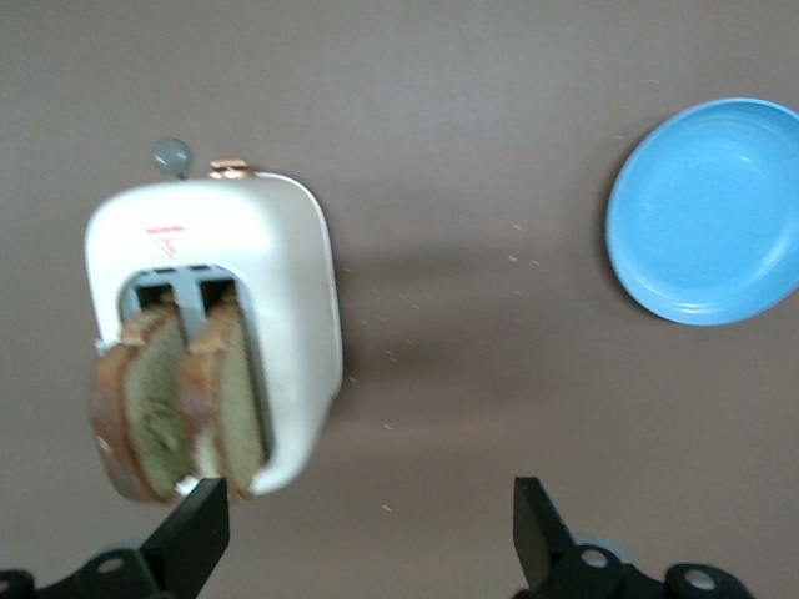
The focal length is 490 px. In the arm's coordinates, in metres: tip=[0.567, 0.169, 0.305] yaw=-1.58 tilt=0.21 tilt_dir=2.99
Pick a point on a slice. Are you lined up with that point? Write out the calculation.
Slice: pixel (137, 421)
Where the gripper would land: (401, 275)
Error right in the picture ≈ -0.138 m
Error up in the picture ≈ -0.026 m
Picture right, in the arm's axes = (cos(yaw), sin(yaw)) = (cos(-1.58), sin(-1.58)) = (-0.009, -1.000)
Picture up, in the arm's axes = (-sin(yaw), cos(yaw)) = (1.000, -0.009)
Move = error right · picture right + error up · picture up = -0.138 · (-0.009, -1.000) + (-0.026) · (1.000, -0.009) = (-0.025, 0.138) m
Target = tip + move = (0.567, 0.169) + (-0.025, 0.138) = (0.542, 0.307) m
Length of the move = √((-0.025)² + 0.138²) = 0.140 m
Lined up (within 0.02 m)? 0.140 ≥ 0.02, so no
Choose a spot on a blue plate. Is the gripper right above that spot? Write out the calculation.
Blue plate: pixel (703, 224)
Where the gripper would land: (401, 275)
Error right in the picture ≈ 0.278 m
Error up in the picture ≈ 0.046 m
Picture right, in the arm's axes = (cos(yaw), sin(yaw)) = (cos(-1.58), sin(-1.58)) = (-0.009, -1.000)
Picture up, in the arm's axes = (-sin(yaw), cos(yaw)) = (1.000, -0.009)
Move = error right · picture right + error up · picture up = 0.278 · (-0.009, -1.000) + 0.046 · (1.000, -0.009) = (0.043, -0.278) m
Target = tip + move = (0.567, 0.169) + (0.043, -0.278) = (0.610, -0.109) m
Length of the move = √(0.043² + (-0.278)²) = 0.281 m
Lined up (within 0.02 m)? 0.281 ≥ 0.02, so no
